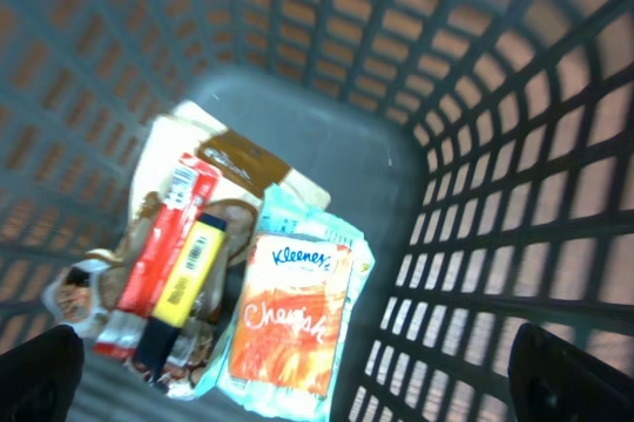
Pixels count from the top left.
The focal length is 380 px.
**Question:** Would a gripper starting at the right edge of the image have less or more risk of hitting the basket at [497, 140] than one at the left edge?
A. more
B. less
**Answer:** A

**Question:** Which side should I shove the basket at [497, 140] from, left or right, so it slides out of the frame across the closer side edge?
A. left
B. right
**Answer:** A

